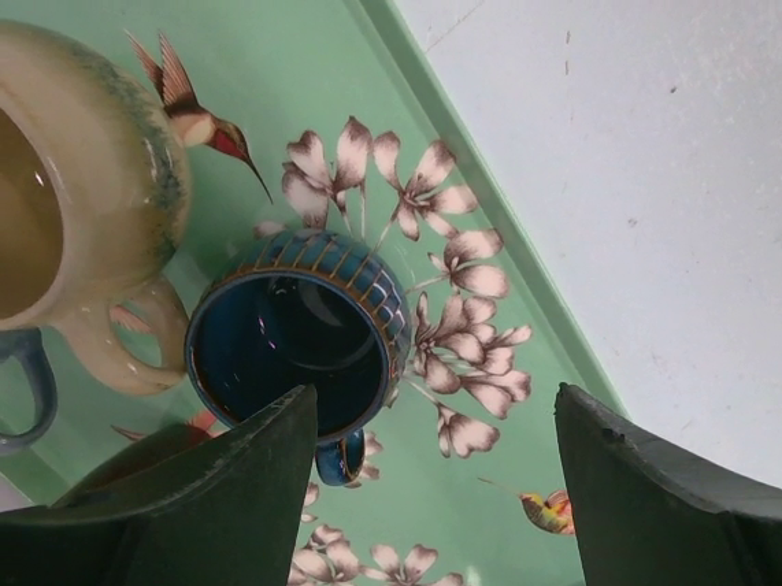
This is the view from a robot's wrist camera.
If the two objects were actually the same size, which would look bigger in the image, the tan mug at column 96, row 178 or the blue mug at column 306, row 308? the tan mug
For an observer opposite the camera and looking at it, does the tan mug at column 96, row 178 appear to the left of the blue mug at column 306, row 308? no
In top-left-origin pixel coordinates, is the y of the blue mug at column 306, row 308 minus the y of the tan mug at column 96, row 178 positive or negative? positive
To turn away from the tan mug at column 96, row 178, should the wrist camera pan left or right? right
